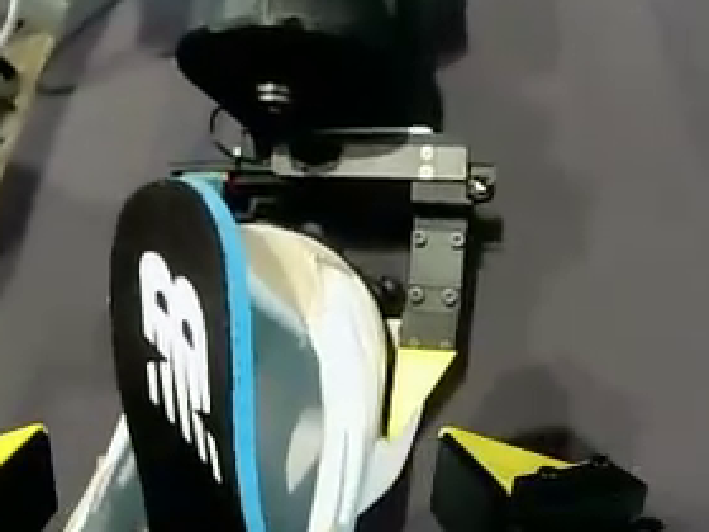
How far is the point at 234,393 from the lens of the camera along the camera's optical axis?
0.113 m

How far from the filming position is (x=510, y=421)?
208mm

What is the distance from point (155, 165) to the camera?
0.320m

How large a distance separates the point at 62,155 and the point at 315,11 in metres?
0.311

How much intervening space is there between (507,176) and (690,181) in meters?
0.091

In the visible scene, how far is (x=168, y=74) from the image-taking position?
346 mm

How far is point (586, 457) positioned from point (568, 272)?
3.05 inches

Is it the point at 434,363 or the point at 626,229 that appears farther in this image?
the point at 626,229

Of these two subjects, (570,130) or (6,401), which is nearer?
(570,130)

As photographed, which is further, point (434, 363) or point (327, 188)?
point (327, 188)

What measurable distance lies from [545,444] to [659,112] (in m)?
0.161

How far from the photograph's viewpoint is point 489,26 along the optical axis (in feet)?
0.884

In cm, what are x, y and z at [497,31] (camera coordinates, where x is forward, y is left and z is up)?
(26.7, -8.3, 12.5)

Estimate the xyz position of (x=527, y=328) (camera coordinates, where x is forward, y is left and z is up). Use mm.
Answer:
(218, -74, -26)

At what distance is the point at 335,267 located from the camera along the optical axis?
0.172 metres

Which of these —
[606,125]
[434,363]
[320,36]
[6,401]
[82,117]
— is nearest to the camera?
[320,36]

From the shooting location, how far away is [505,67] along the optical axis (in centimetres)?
25.9

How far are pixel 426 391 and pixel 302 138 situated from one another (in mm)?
102

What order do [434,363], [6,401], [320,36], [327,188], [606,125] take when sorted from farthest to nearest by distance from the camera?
[6,401]
[606,125]
[327,188]
[434,363]
[320,36]

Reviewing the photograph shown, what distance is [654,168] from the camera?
0.714 feet

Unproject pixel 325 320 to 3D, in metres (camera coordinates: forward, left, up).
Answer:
(0.149, 0.008, -0.015)

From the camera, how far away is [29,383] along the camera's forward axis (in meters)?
0.299

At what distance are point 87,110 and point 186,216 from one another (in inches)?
12.70
